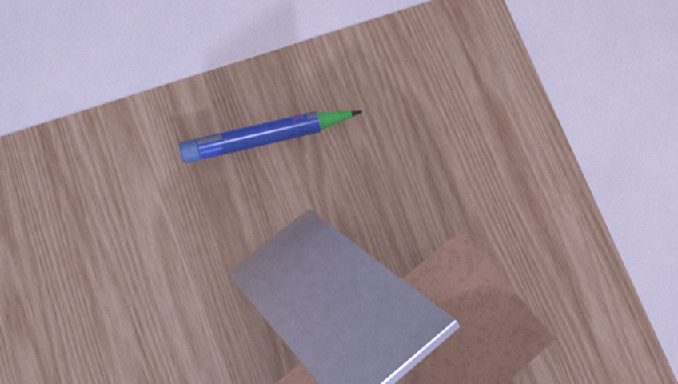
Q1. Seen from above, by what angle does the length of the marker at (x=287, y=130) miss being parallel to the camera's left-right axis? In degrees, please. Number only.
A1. 15

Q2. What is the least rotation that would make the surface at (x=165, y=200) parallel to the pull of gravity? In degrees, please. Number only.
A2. 90

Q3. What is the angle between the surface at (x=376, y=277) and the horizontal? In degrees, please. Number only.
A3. 50

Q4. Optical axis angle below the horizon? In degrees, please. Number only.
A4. 76

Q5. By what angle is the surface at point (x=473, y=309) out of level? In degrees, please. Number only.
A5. 0

